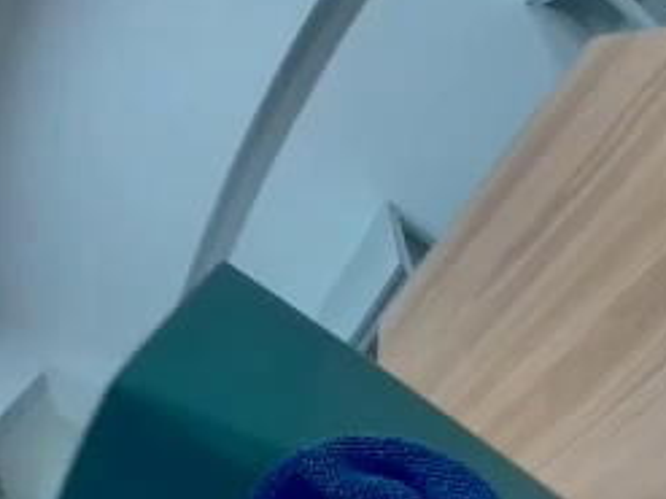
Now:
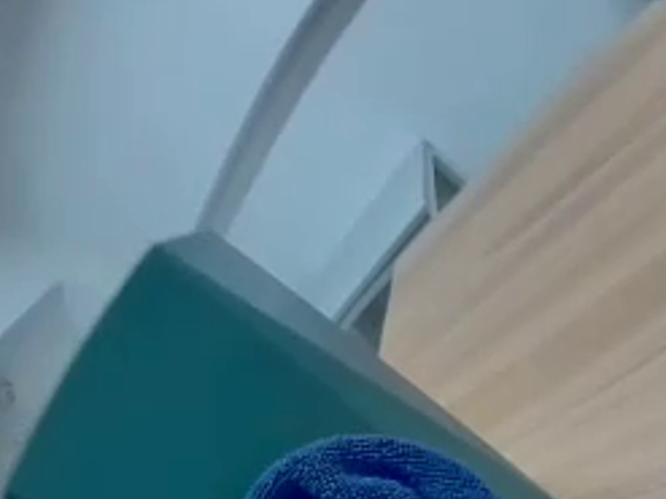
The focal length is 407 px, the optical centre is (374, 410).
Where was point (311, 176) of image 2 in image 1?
[287, 245]
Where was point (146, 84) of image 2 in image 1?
[121, 169]
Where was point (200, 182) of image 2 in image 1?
[180, 259]
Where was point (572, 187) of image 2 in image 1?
[549, 220]
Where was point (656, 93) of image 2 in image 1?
[614, 119]
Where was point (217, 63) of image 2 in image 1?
[187, 143]
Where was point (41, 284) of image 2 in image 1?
[30, 371]
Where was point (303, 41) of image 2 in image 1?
[267, 116]
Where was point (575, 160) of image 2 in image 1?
[547, 194]
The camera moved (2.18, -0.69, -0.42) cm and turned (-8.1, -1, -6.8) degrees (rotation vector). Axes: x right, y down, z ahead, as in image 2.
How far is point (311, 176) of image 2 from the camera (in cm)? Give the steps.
Match in image 1: (287, 245)
Lens distortion: too large to triangulate
Depth ≈ 196.9 cm
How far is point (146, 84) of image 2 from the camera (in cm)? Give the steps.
Match in image 1: (121, 169)
Lens distortion: too large to triangulate
Depth ≈ 153.8 cm
